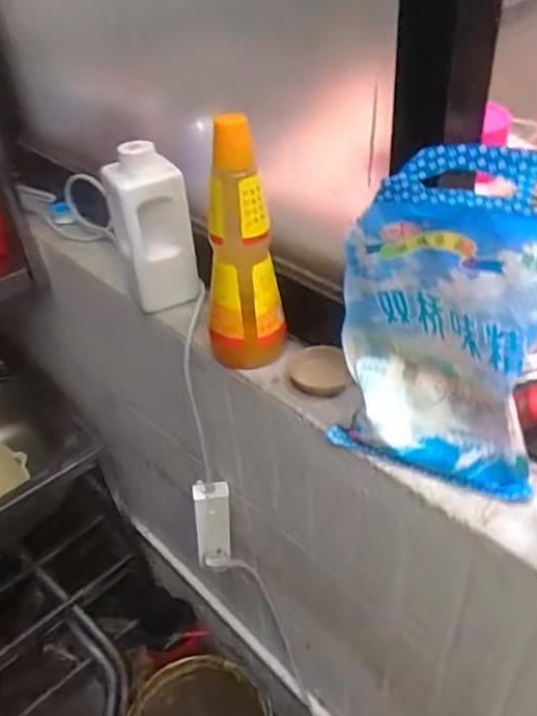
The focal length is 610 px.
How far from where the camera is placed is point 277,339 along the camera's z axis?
0.753 meters

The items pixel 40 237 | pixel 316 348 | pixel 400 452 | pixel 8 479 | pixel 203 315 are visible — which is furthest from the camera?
pixel 8 479

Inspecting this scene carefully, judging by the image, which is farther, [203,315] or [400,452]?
[203,315]

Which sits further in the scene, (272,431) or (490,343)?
(272,431)

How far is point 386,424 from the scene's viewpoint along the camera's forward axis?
1.947 ft

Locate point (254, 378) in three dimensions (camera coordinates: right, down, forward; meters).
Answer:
(-0.016, 0.024, 0.707)

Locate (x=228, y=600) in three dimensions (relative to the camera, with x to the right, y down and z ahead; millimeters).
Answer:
(-88, 534, 1343)

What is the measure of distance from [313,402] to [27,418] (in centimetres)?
120.3

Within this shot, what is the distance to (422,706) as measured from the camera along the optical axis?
81.7cm

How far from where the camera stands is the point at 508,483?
55.0 centimetres

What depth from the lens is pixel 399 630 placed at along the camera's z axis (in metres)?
0.748

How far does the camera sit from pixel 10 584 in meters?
1.627

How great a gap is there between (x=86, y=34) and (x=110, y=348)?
516 mm

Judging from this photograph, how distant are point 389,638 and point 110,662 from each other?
0.985 m

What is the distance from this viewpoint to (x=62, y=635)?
5.911 ft

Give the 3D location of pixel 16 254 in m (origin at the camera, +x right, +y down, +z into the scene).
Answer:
(-0.441, -0.181, 1.077)

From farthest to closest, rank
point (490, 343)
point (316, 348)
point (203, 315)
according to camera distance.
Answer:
point (203, 315) → point (316, 348) → point (490, 343)

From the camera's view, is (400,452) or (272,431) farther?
(272,431)

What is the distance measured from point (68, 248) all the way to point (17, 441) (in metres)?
0.789

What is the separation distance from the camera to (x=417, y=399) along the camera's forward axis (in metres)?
0.566

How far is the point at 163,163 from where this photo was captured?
29.85 inches

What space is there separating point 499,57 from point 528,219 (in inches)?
64.85

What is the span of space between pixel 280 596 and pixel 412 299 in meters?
0.658
